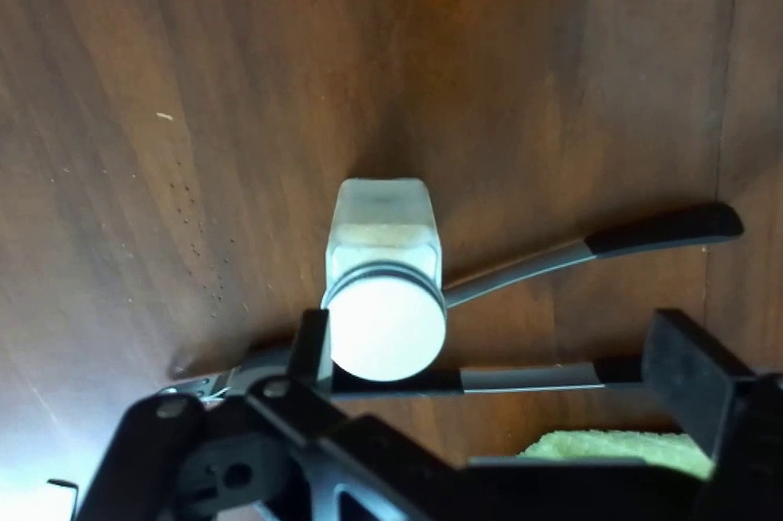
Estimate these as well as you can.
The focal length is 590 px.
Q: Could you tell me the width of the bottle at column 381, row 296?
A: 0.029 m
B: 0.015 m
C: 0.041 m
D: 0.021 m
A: C
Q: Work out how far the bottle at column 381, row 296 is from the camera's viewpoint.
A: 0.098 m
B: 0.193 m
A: B
